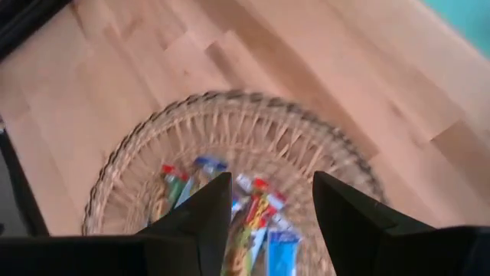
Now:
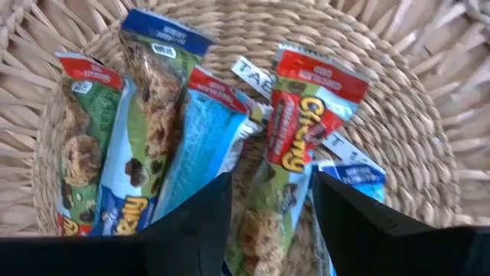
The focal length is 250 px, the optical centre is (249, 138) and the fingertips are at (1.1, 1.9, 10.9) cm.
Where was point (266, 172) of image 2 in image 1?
[242, 229]
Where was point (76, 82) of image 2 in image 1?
[167, 175]
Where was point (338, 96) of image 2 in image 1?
[277, 198]
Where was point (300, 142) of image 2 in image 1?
[256, 217]
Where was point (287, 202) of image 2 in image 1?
[250, 244]
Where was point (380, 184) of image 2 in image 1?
[298, 243]
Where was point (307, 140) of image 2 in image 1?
[262, 215]
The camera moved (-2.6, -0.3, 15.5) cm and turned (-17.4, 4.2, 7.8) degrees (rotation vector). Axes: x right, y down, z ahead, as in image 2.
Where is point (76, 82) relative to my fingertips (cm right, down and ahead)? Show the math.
Match in image 1: (167, 175)
Lens distortion: small
Without the rotation = (167, 175) rotated by (17.4, -4.2, -7.8) degrees = (147, 111)
Parallax in x = 147 − 76 = 71 px
Pixels from centre = 147 − 249 = -102 px
Depth = (focal length × move right − pixels from centre × move ahead) ÷ parallax = (250 × (-2.6) − (-102) × 15.5) ÷ 71 = (-650 − (-1581)) ÷ 71 = 931 ÷ 71 = 13.1 cm
Right of the camera = (x − centre x) × depth ÷ focal length = (76 − 249) × 13.1 ÷ 250 = -9.1 cm
Down from the camera = (y − centre y) × depth ÷ focal length = (82 − 138) × 13.1 ÷ 250 = -2.9 cm
Offset = (right, down, depth) − fingertips = (-9.1, -2.9, 13.1) − (1.1, 1.9, 10.9) = (-10.2, -4.8, 2.2) cm
Between the fingers? no
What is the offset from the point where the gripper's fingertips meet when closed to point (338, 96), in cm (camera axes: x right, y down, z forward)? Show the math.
Match in image 1: (277, 198)
Lens distortion: small
Without the rotation = (277, 198) rotated by (17.4, -4.2, -7.8) degrees = (261, 118)
Parallax in x = 261 − 338 = -77 px
Pixels from centre = 261 − 249 = 12 px
Depth = (focal length × move right − pixels from centre × move ahead) ÷ parallax = (250 × (-2.6) − 12 × 15.5) ÷ (-77) = (-650 − 186) ÷ (-77) = -836 ÷ (-77) = 10.9 cm
Right of the camera = (x − centre x) × depth ÷ focal length = (338 − 249) × 10.9 ÷ 250 = 3.9 cm
Down from the camera = (y − centre y) × depth ÷ focal length = (96 − 138) × 10.9 ÷ 250 = -1.8 cm
Offset = (right, down, depth) − fingertips = (3.9, -1.8, 10.9) − (1.1, 1.9, 10.9) = (2.8, -3.7, 0.0) cm
Between the fingers? no
